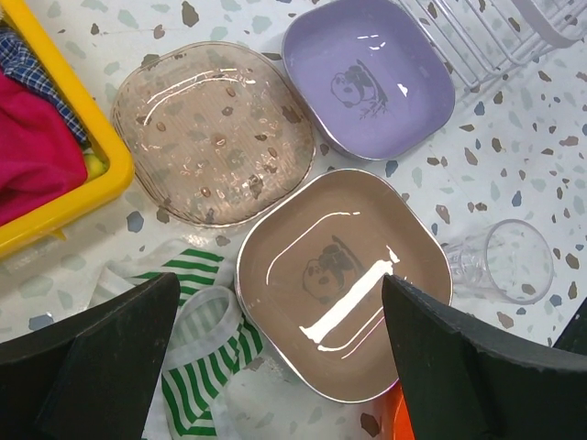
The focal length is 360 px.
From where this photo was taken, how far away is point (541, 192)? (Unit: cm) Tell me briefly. From the lens, point (541, 192) is about 38.0 cm away.
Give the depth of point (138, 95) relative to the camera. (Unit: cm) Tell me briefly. From where the picture was taken, point (138, 95) is about 27.5 cm away.
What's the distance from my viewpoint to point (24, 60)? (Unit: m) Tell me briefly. Point (24, 60) sits 0.215 m from the camera.
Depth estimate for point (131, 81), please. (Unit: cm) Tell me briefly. Along the camera's viewing axis, point (131, 81) is 27.0 cm out.
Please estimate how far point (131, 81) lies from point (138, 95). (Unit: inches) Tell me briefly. distance from point (131, 81) to point (138, 95) is roughly 0.4 in
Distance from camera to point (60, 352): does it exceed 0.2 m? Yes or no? No.
